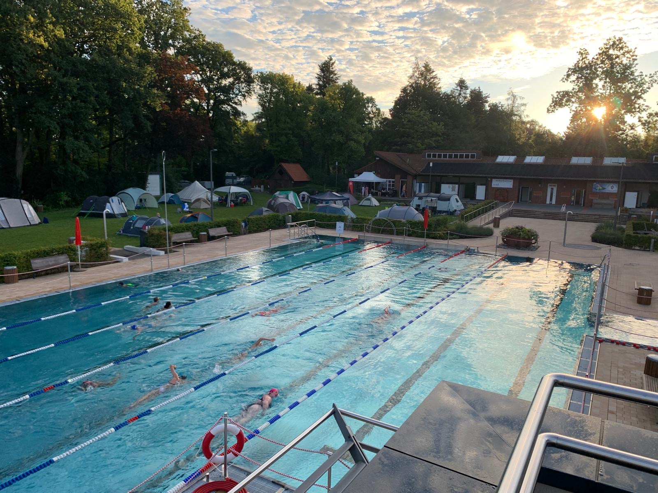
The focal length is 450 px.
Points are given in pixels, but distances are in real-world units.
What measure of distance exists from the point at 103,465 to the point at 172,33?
47.7m

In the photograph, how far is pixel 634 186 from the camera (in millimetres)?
40188

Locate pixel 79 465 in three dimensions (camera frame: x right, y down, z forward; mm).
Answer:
(-4467, 3922, 7980)

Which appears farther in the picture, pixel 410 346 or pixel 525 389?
pixel 410 346

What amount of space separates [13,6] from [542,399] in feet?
119

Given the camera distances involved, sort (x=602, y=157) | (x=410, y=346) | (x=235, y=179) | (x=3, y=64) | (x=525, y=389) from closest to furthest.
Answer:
(x=525, y=389) < (x=410, y=346) < (x=3, y=64) < (x=602, y=157) < (x=235, y=179)

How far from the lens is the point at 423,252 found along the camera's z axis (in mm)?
25188

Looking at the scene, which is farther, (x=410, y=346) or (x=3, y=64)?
(x=3, y=64)

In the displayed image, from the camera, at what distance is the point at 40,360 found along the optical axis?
11.6m

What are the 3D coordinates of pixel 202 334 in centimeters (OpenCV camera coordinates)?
(-384, 268, 1352)

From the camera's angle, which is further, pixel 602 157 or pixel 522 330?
pixel 602 157

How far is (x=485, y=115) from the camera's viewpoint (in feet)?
221

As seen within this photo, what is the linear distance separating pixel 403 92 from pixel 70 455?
219 feet

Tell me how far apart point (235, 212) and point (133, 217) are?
11880mm

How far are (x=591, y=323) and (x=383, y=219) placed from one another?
54.4 feet

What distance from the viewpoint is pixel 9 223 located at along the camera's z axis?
93.3 ft

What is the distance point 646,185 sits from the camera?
39.9m

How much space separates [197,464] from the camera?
8000 millimetres

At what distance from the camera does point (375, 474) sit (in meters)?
2.63

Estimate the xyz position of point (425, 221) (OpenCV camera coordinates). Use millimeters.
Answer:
(5827, -1503, 26922)

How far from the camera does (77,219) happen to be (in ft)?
60.2

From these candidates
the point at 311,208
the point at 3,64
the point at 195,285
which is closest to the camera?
the point at 195,285

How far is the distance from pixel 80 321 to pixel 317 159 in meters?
52.4
